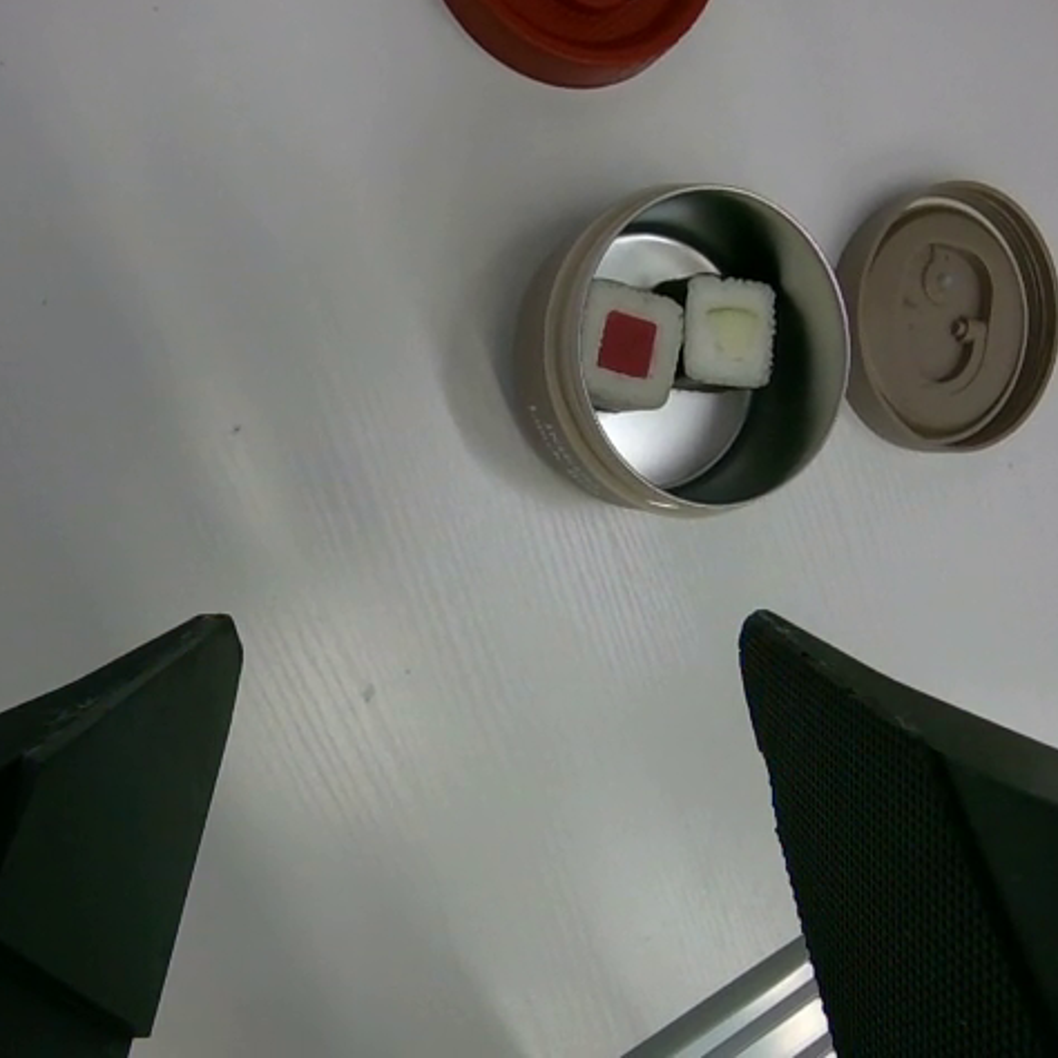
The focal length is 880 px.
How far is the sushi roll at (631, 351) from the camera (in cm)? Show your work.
Actual size ≈ 4.2 cm
Edges: (631, 289), (631, 409)
Apparent size = 409 − 289 = 120 px
Depth = focal length × actual size ÷ apparent size = 880 × 4.2 ÷ 120 = 30.8 cm
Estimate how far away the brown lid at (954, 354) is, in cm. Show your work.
Actual size ≈ 11.5 cm
Edges: (942, 186), (961, 449)
Apparent size = √((961 − 942)² + (449 − 186)²) = 264 px
Depth = focal length × actual size ÷ apparent size = 880 × 11.5 ÷ 264 = 38.3 cm
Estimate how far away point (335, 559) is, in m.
0.31
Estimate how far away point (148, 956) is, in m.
0.11
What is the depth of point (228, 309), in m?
0.29
